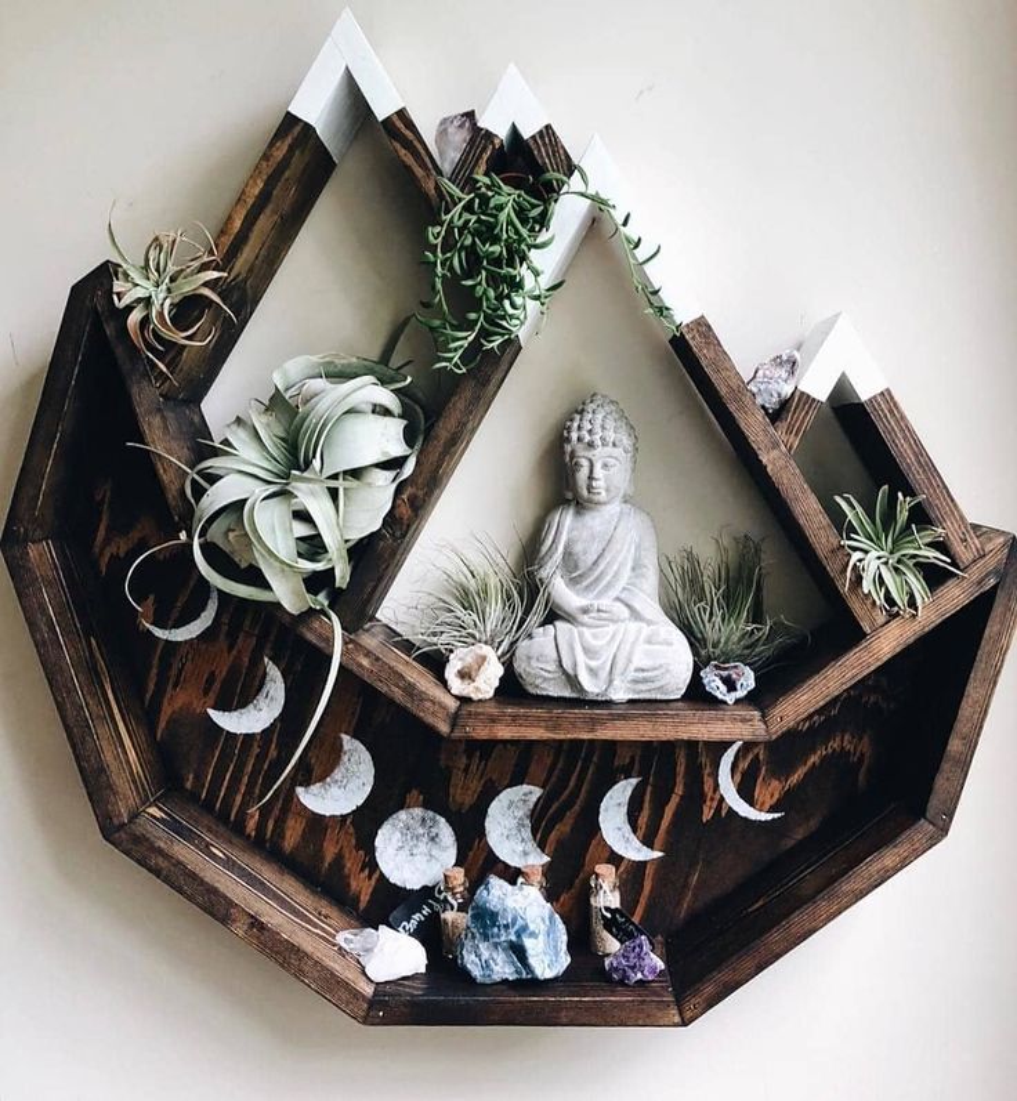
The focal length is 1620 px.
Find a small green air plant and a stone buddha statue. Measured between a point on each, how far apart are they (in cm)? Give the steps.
Small green air plant: at (303, 492), depth ≈ 84.4 cm
Stone buddha statue: at (601, 579), depth ≈ 89.4 cm
Offset in the image plane ≈ 16.5 cm
Depth offset = 89.4 - 84.4 = 5.0 cm
Distance = √(offset in the image plane² + depth offset²) = √(16.5² + 5.0²) = 17.2 cm
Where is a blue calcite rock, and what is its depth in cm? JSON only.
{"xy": [511, 935], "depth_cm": 90.4}
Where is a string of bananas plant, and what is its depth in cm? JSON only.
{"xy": [507, 261], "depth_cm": 85.1}
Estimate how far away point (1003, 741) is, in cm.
96.3
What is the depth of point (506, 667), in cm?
91.2
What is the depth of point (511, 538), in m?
0.942
